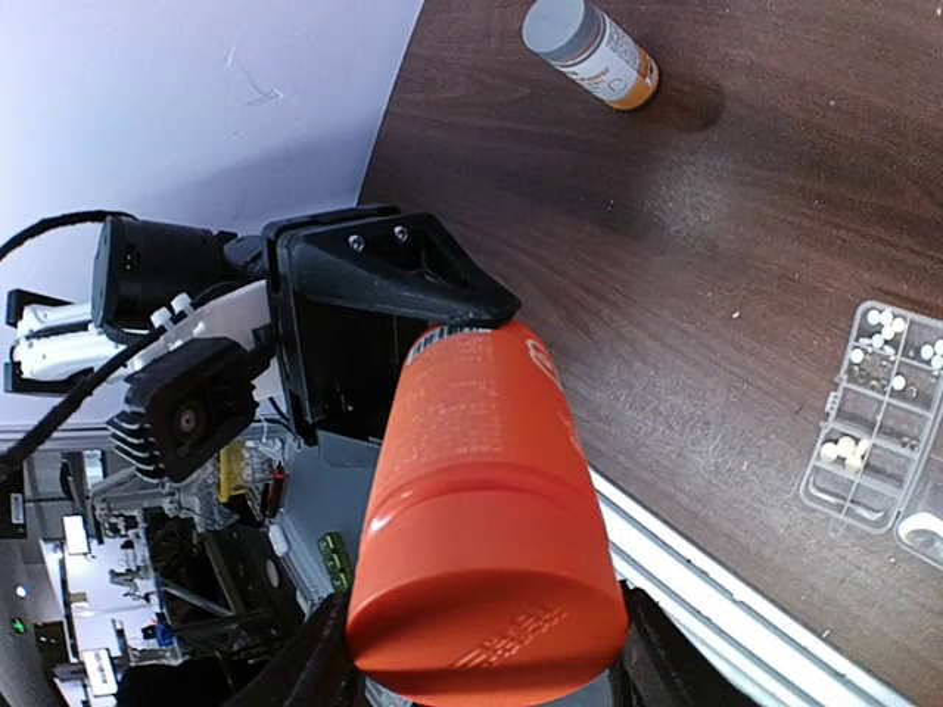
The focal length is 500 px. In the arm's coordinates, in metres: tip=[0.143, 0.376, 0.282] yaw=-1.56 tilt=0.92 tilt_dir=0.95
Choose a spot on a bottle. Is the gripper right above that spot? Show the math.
Bottle: pixel (486, 603)
Where the gripper would land: (486, 617)
Error right in the image ≈ 0.018 m
Error up in the image ≈ 0.014 m
Image right, in the arm's axes = (cos(yaw), sin(yaw)) = (cos(-1.56), sin(-1.56)) = (0.011, -1.000)
Image up, in the arm's axes = (-sin(yaw), cos(yaw)) = (1.000, 0.011)
Move = error right * image right + error up * image up = 0.018 * (0.011, -1.000) + 0.014 * (1.000, 0.011) = (0.014, -0.018) m
New position = tip + move = (0.143, 0.376) + (0.014, -0.018) = (0.157, 0.358) m
Length of the move = sqrt(0.014^2 + (-0.018)^2) = 0.023 m
Lined up (within 0.02 m)? 0.023 >= 0.02, so no
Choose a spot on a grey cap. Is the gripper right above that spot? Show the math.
Grey cap: pixel (557, 30)
Where the gripper would land: (486, 617)
Error right in the image ≈ -0.080 m, after correcting for the viewing angle (in raw pixels, the point is right of the landing spot)
Error up in the image ≈ 0.270 m
Image right, in the arm's axes = (cos(yaw), sin(yaw)) = (cos(-1.56), sin(-1.56)) = (0.011, -1.000)
Image up, in the arm's axes = (-sin(yaw), cos(yaw)) = (1.000, 0.011)
Move = error right * image right + error up * image up = -0.080 * (0.011, -1.000) + 0.270 * (1.000, 0.011) = (0.269, 0.083) m
New position = tip + move = (0.143, 0.376) + (0.269, 0.083) = (0.412, 0.459) m
Length of the move = sqrt(0.269^2 + 0.083^2) = 0.282 m
Lined up (within 0.02 m)? 0.282 >= 0.02, so no
